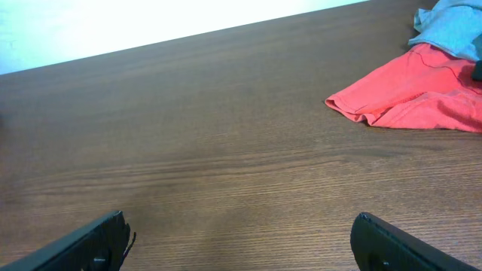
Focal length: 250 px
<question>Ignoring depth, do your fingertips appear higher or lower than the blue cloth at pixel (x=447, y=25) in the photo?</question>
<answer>Lower.</answer>
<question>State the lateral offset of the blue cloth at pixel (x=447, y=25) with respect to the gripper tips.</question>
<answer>29.7cm to the right.</answer>
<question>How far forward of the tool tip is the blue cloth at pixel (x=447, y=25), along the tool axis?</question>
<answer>31.2cm.</answer>
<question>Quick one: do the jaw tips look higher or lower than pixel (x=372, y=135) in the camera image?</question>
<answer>Lower.</answer>
